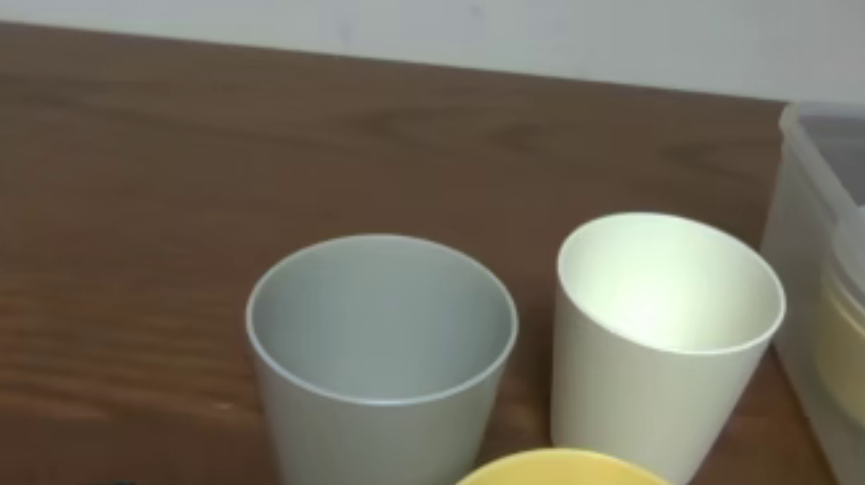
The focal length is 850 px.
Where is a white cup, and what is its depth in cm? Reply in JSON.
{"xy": [378, 310], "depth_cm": 28.7}
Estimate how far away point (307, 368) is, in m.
0.280
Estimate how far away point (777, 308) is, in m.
0.277
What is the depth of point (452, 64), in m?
0.600
